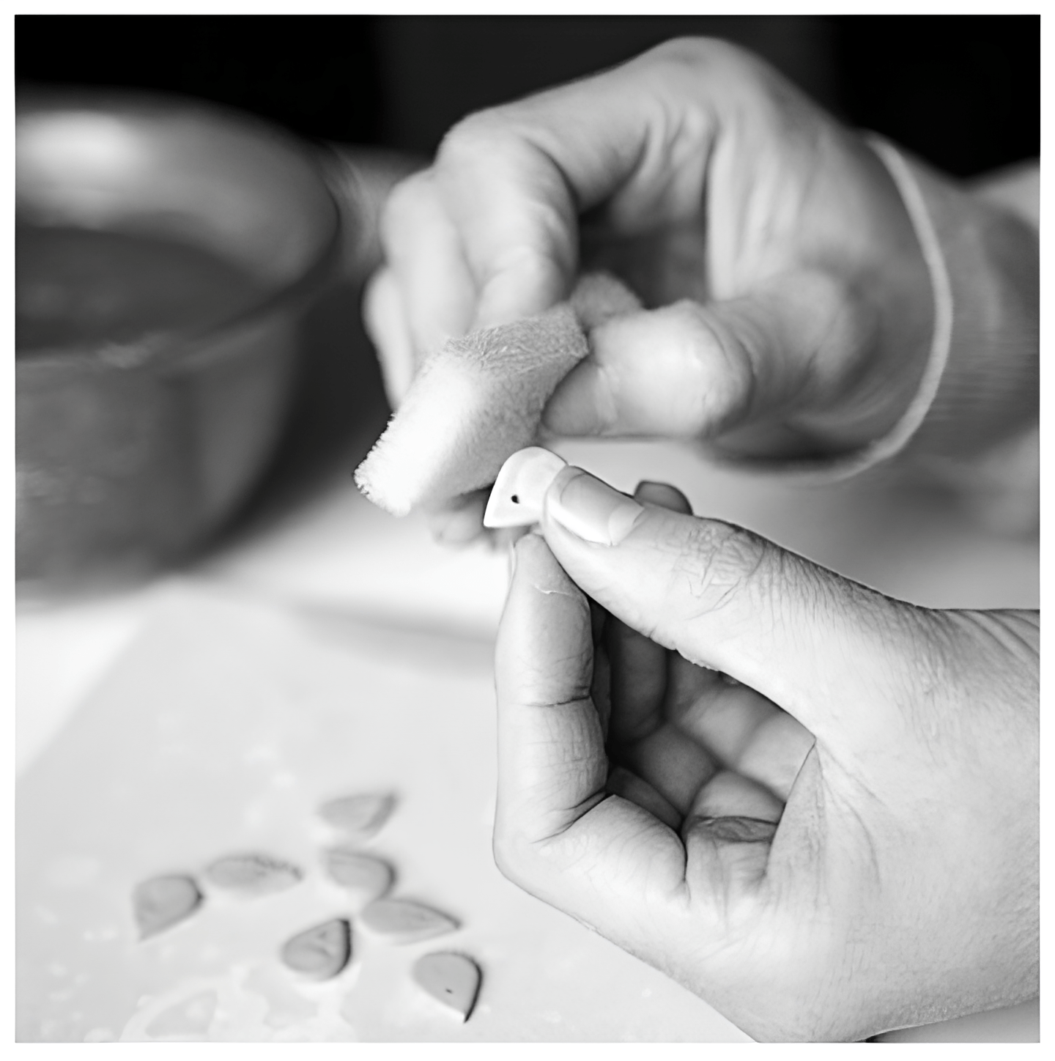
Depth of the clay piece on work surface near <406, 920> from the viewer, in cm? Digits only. 46.6
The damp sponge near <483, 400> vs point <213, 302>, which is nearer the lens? damp sponge near <483, 400>
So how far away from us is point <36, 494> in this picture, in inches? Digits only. 20.0
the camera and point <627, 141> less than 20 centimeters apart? no
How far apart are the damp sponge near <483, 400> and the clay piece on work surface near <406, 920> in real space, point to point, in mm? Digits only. 127
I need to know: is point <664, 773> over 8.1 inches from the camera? yes
